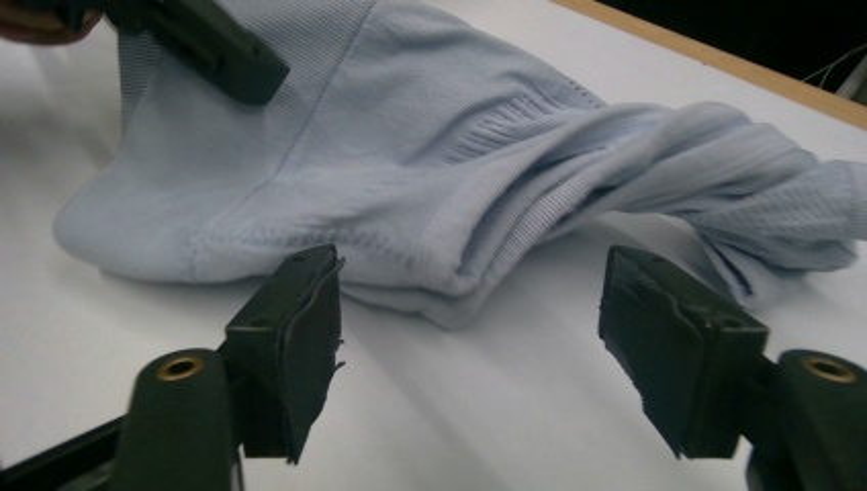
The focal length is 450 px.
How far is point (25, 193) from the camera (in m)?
0.200
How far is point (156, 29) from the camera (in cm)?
16.7
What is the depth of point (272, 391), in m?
0.066
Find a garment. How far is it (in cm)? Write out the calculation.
Pixel: (428, 154)
Edge pixels: (445, 326), (490, 37)
Apparent span = √((490 − 445)² + (326 − 37)²) = 292 px
True span ≈ 11.5 cm
Distance = focal length × true span / apparent span = 450 × 11.5 / 292 = 17.7 cm
